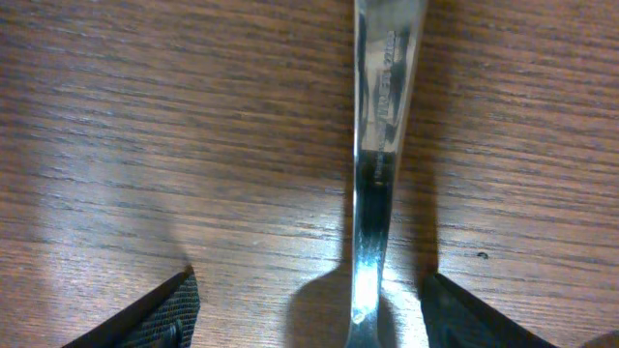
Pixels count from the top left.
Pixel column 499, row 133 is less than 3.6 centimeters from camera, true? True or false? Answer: false
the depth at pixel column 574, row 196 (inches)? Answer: roughly 3.4 inches
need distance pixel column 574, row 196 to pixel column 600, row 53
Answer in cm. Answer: roughly 3.7 centimeters
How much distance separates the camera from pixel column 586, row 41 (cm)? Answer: roughly 7.1 centimeters
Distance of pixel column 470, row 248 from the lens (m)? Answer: roughly 0.092 meters
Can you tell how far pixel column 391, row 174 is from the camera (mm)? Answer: roughly 77 millimeters
